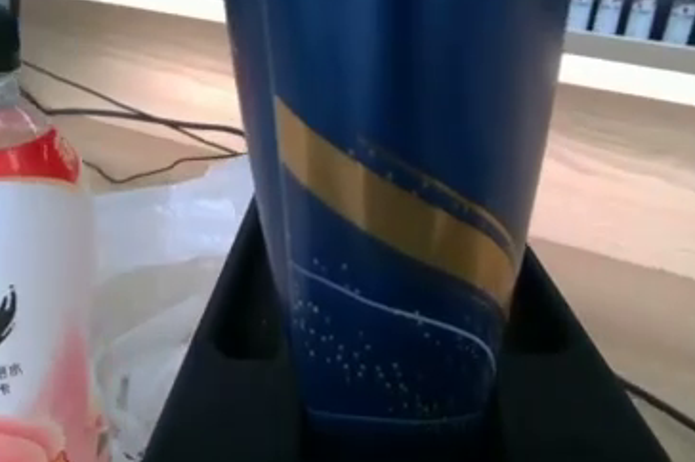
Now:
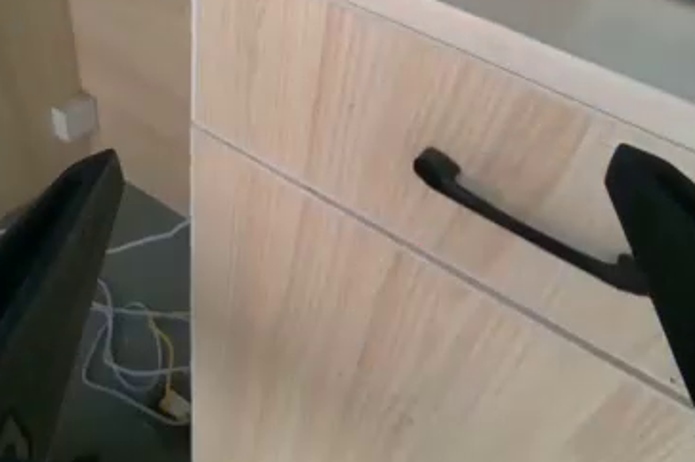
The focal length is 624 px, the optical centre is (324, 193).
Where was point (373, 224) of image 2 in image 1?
out of view
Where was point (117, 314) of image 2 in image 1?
out of view
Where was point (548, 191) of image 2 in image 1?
out of view
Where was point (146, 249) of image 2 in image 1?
out of view
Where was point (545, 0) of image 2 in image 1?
out of view
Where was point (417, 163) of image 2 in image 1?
out of view
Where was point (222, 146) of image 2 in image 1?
out of view
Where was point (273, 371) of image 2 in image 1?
out of view
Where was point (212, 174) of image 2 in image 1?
out of view
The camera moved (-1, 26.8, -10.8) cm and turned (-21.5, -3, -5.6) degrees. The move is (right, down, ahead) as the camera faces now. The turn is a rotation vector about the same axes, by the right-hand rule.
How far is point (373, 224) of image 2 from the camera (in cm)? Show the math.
In image 1: out of view, so can't triangulate
Estimated depth ≈ 33.5 cm
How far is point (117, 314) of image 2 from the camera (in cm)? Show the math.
In image 1: out of view, so can't triangulate
Estimated depth ≈ 115.2 cm
